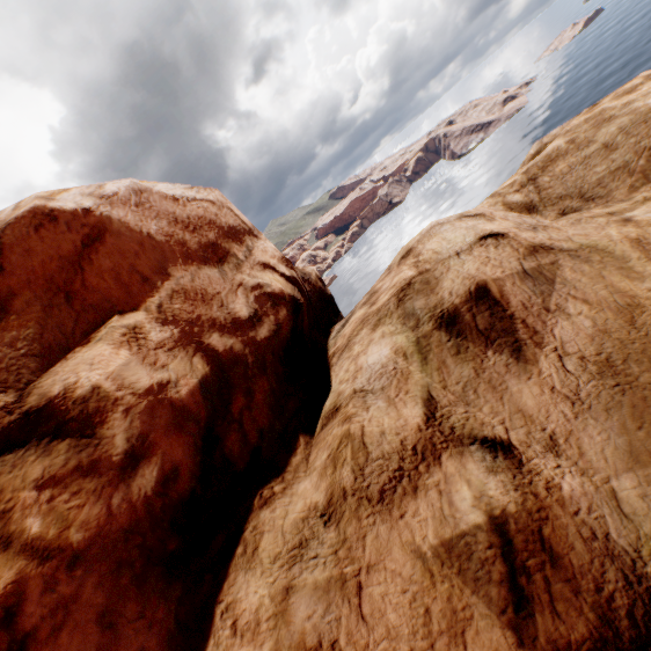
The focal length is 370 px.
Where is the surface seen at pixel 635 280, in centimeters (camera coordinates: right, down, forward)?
(279, -40, 325)

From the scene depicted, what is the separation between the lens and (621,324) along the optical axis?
3033mm

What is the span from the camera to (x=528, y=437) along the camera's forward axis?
3.00 m

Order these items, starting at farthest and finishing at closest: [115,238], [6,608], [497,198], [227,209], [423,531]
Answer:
[497,198]
[227,209]
[115,238]
[423,531]
[6,608]

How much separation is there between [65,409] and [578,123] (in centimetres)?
834

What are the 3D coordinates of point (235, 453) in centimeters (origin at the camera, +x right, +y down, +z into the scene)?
(-79, 113, 329)

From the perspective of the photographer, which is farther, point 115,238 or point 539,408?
point 115,238

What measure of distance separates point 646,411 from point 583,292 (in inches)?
47.7

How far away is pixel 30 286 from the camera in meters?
3.46

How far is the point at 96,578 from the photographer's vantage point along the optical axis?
220 centimetres

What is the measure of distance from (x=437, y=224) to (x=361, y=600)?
464cm

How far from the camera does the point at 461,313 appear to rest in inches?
150

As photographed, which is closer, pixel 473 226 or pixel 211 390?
pixel 211 390

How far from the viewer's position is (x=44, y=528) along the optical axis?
2.23 m

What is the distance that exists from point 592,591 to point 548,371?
1.60 meters

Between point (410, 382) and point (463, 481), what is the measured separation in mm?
1099

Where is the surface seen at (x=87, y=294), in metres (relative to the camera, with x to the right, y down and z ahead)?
(-2.23, -0.29, 3.56)

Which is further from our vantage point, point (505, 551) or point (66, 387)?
point (66, 387)

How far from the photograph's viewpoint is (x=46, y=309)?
3393 millimetres

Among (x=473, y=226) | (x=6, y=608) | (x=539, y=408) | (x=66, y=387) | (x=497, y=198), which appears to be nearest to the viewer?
(x=6, y=608)

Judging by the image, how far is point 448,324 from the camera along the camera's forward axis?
385 centimetres

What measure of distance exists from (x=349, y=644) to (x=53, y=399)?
2652 mm

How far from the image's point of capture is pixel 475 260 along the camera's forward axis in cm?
417
